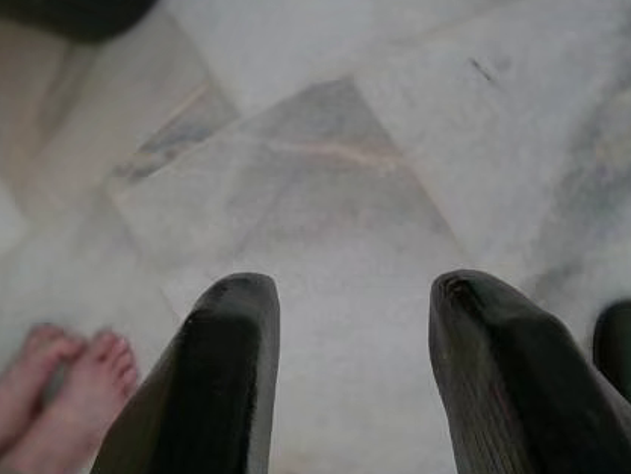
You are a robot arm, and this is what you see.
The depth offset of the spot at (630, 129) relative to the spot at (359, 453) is -8.9 cm.
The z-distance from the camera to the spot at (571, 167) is 60.4 cm.
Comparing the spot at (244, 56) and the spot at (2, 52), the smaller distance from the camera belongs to the spot at (244, 56).
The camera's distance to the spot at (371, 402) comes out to 67.2 cm.
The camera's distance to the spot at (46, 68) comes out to 81.1 cm.
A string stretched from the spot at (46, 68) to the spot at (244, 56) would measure 29.6 cm.
